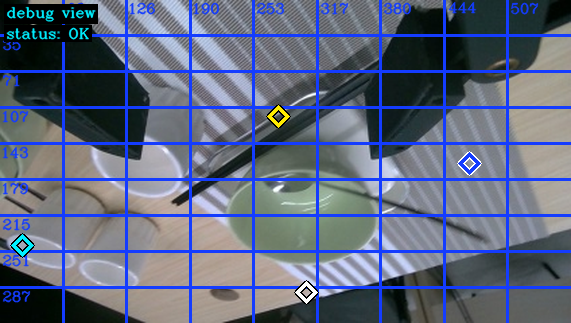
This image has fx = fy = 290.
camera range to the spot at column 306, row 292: 18 in
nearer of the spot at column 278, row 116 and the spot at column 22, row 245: The spot at column 278, row 116
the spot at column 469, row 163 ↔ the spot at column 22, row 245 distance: 18 in
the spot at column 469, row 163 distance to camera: 11 in
